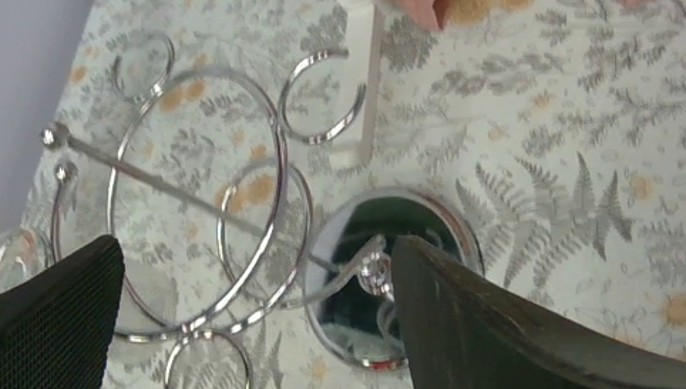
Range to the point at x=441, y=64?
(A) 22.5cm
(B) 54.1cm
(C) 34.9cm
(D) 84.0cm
(B) 54.1cm

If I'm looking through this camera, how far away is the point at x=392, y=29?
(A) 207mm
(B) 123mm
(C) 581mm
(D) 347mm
(C) 581mm

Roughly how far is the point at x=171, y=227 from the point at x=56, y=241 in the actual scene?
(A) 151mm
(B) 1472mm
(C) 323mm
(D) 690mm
(C) 323mm

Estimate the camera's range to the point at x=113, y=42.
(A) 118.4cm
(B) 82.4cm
(B) 82.4cm

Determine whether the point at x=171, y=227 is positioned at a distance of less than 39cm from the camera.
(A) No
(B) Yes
(A) No

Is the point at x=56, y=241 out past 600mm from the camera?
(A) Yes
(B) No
(B) No

